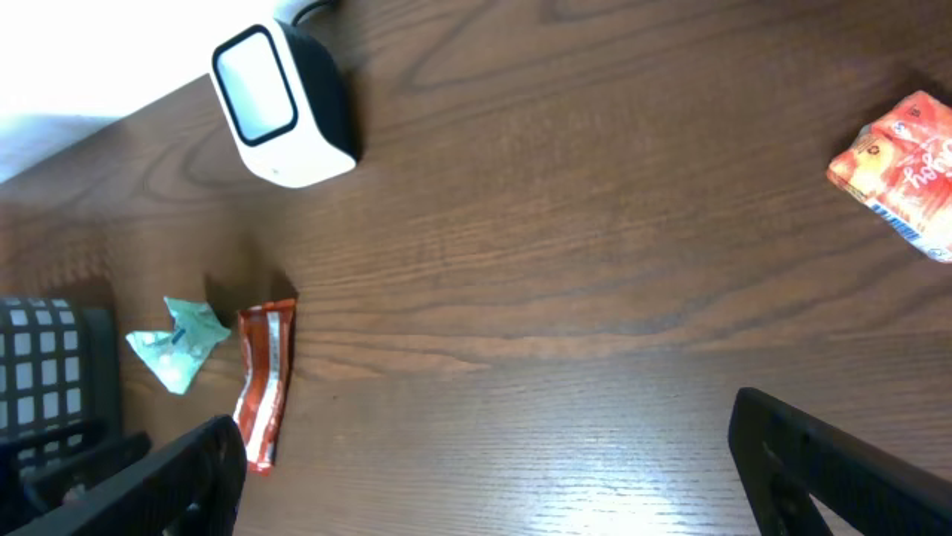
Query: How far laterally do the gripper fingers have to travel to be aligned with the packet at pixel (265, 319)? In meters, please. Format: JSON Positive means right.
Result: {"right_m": -0.208}
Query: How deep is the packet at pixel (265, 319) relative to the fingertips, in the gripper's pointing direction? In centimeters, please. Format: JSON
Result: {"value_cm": 34.2}
